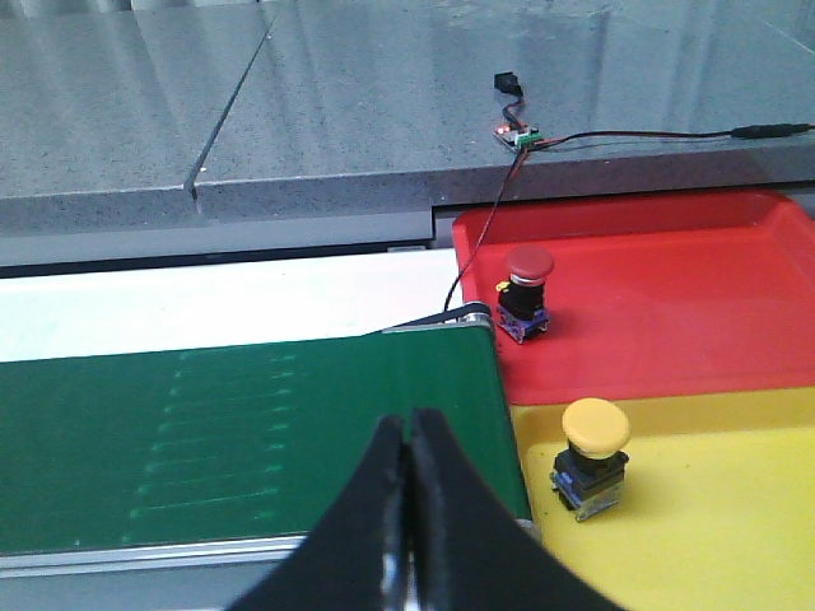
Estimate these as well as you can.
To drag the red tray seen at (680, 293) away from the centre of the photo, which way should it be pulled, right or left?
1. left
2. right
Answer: 2
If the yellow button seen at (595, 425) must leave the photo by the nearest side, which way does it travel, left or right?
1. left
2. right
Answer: 2
